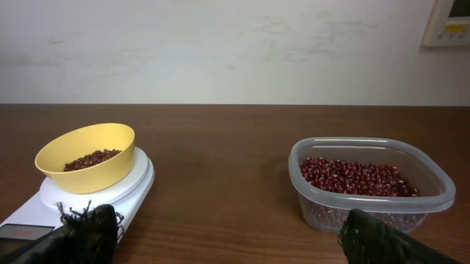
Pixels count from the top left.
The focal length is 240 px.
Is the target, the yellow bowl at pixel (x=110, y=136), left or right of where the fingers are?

In this image, the yellow bowl at pixel (x=110, y=136) sits on the gripper's left.

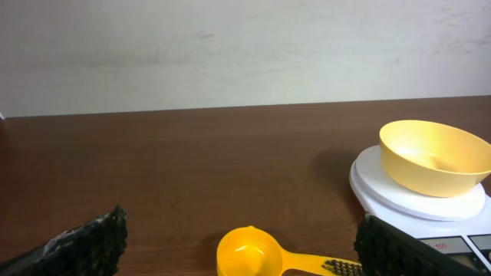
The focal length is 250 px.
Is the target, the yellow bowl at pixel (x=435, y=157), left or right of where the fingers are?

In this image, the yellow bowl at pixel (x=435, y=157) sits on the gripper's right.

